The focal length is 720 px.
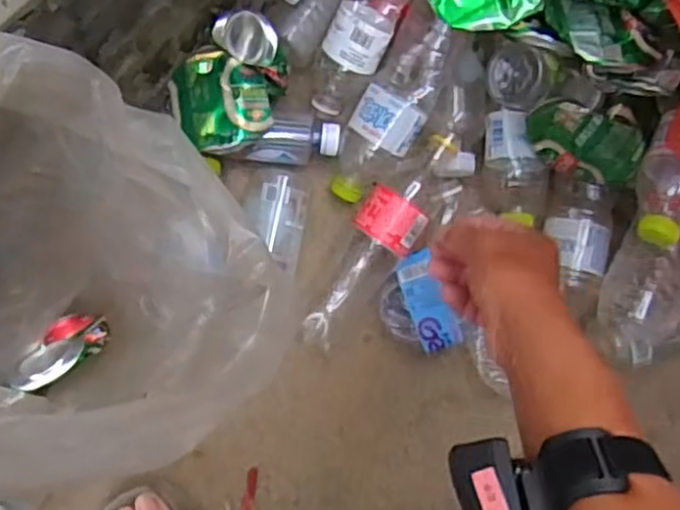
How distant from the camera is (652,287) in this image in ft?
2.12

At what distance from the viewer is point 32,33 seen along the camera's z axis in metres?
0.44

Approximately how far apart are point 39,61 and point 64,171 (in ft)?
0.46

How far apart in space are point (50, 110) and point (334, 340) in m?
0.37

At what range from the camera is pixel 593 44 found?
2.022 ft

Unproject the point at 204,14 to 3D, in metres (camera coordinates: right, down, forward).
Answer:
(-0.124, -0.220, 0.638)

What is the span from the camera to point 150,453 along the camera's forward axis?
1.248 feet

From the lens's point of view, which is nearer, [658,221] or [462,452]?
[462,452]

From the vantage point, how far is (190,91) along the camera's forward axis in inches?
26.41

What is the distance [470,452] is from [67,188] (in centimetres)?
34.1

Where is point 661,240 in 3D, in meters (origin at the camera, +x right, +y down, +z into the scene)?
(0.271, -0.014, 0.627)

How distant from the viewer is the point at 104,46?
53.5 cm

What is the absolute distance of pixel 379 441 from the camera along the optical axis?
71.4 centimetres

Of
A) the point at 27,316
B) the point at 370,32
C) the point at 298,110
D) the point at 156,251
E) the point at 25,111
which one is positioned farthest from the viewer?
the point at 298,110

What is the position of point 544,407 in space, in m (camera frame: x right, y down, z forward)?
(0.112, 0.083, 0.412)

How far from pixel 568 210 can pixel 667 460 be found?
26.6cm

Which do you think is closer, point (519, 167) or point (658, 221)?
point (658, 221)

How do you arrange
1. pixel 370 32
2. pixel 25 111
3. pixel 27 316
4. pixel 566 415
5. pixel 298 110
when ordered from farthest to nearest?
pixel 298 110
pixel 370 32
pixel 27 316
pixel 25 111
pixel 566 415

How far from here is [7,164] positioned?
1.613ft

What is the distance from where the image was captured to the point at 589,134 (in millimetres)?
653

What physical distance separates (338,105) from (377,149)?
0.08 m

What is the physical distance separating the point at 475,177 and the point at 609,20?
0.20 meters

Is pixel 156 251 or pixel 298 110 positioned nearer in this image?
pixel 156 251
